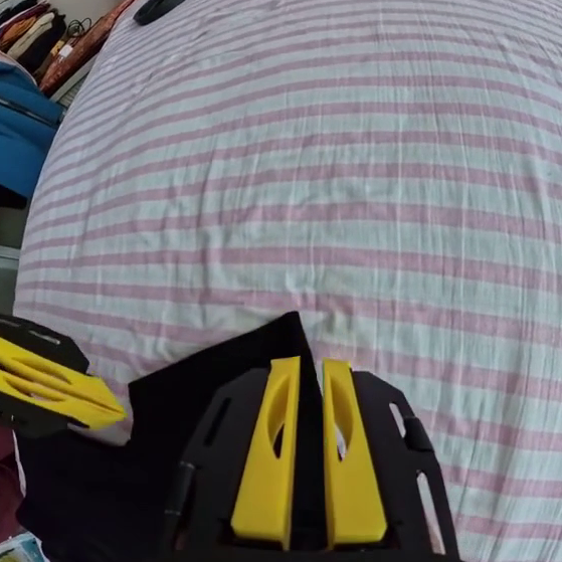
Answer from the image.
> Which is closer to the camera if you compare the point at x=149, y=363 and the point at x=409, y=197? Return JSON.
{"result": "point at x=409, y=197"}
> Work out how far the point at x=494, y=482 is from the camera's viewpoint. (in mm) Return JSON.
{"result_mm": 163}
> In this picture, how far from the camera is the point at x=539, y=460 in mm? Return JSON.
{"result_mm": 149}
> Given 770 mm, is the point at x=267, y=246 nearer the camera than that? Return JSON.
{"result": true}
